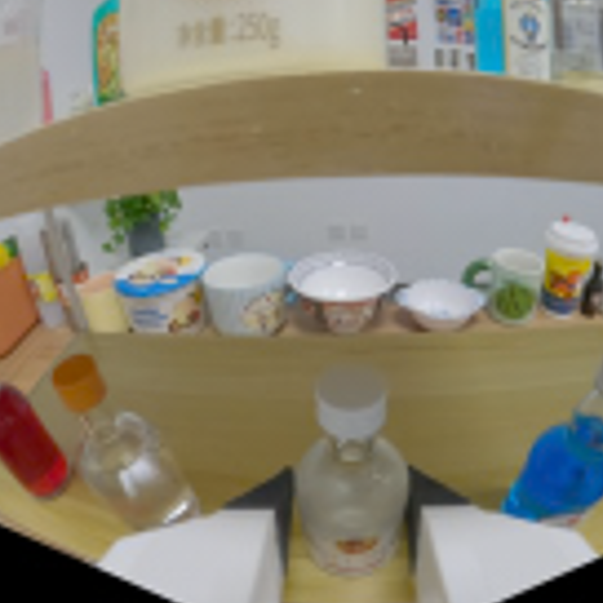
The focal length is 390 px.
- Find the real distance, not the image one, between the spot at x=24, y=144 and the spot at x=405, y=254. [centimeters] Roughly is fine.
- About 207 centimeters.
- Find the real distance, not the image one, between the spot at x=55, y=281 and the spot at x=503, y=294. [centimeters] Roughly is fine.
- About 73 centimeters.
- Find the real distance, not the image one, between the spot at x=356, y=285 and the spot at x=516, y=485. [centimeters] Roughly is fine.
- About 44 centimeters.
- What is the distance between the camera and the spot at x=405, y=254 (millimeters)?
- About 2006 millimeters.
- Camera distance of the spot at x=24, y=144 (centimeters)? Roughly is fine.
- About 4 centimeters.
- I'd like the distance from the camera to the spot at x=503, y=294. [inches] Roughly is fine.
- About 20 inches.
